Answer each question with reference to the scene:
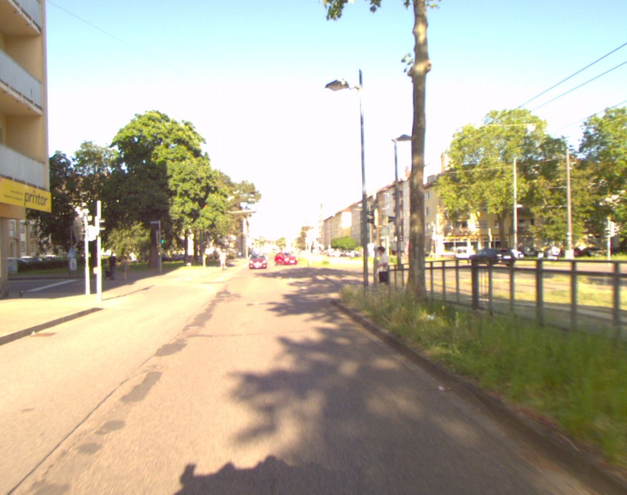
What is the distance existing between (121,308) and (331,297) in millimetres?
7063

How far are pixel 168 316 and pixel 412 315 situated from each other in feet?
22.3

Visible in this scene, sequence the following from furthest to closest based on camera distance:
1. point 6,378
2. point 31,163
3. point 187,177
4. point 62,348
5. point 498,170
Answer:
1. point 498,170
2. point 187,177
3. point 31,163
4. point 62,348
5. point 6,378

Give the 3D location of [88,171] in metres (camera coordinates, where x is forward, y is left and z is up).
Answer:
(45.37, 21.76, 7.25)

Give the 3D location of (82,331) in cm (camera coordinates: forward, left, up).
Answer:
(1054, 524, -189)

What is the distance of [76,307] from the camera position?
584 inches

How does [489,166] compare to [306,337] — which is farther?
[489,166]

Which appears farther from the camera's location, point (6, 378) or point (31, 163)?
point (31, 163)

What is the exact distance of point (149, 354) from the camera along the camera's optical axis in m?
8.15

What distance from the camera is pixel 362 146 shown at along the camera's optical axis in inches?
547

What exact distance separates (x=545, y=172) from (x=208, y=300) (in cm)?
6375

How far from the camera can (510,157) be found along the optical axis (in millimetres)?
70603

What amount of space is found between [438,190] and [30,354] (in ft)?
253

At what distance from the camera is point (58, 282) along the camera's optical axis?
92.7 feet

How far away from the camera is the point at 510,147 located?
226 ft

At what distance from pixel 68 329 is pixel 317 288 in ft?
39.8

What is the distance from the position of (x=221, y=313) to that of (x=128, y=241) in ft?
193

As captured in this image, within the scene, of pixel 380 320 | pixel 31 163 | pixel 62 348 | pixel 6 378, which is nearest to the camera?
pixel 6 378

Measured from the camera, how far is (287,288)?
21.7 meters

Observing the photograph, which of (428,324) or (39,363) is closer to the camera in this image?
(39,363)

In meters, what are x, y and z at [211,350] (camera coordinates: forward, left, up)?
(8.29, 1.80, -1.78)

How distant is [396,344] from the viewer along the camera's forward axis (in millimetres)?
7951

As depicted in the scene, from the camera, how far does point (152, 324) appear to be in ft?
37.8
